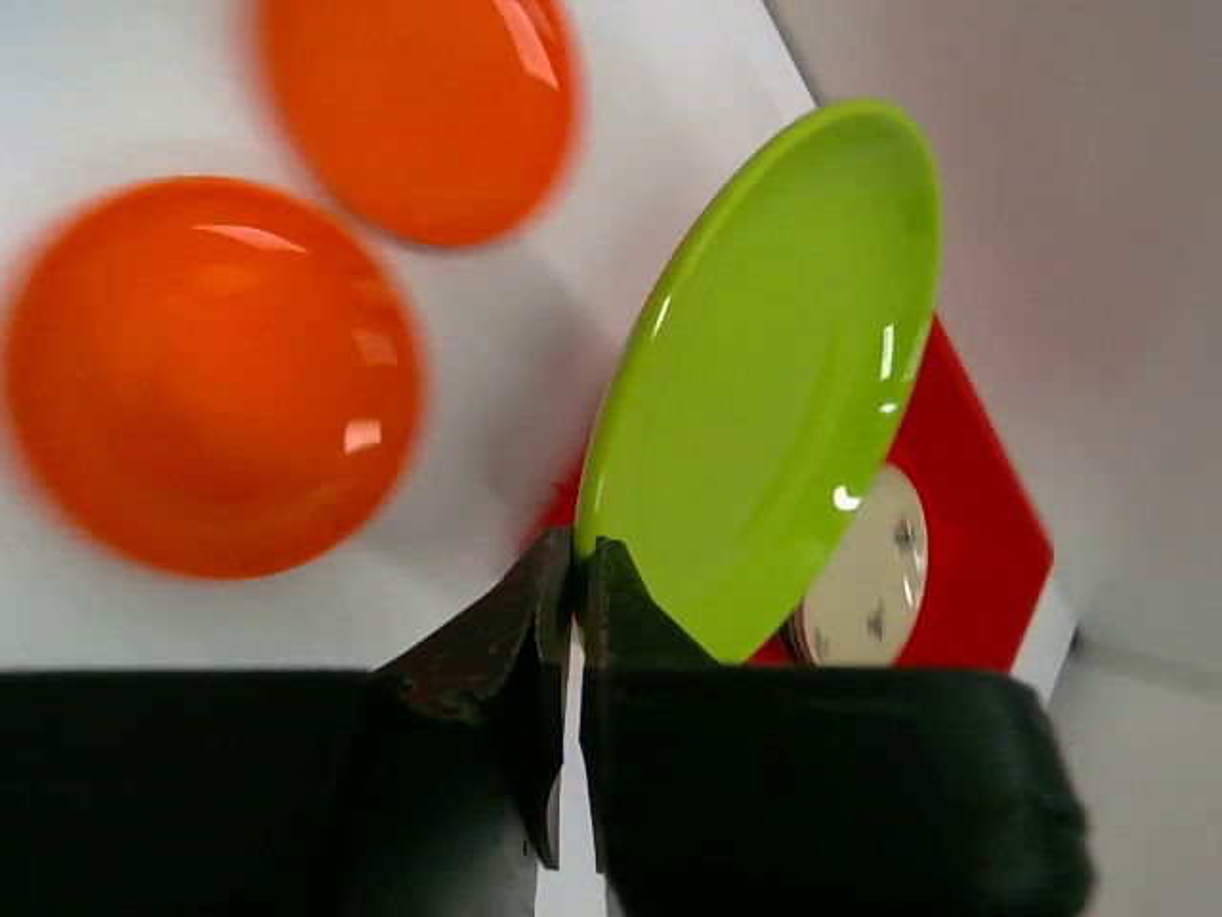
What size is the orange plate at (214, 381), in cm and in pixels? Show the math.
Physical size: about 14.4 cm
Edges: (123, 553), (298, 202)
Size in the image = sqrt((298 - 123)^2 + (553 - 202)^2) = 392 px
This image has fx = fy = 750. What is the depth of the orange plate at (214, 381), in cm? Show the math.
Depth = focal length * physical size / size in the image = 750 * 14.4 / 392 = 27.6 cm
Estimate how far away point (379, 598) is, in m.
0.34
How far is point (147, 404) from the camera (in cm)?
26.8
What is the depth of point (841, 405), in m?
0.22
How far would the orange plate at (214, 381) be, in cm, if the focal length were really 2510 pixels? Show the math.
Depth = focal length * physical size / size in the image = 2510 * 14.4 / 392 = 92.2 cm
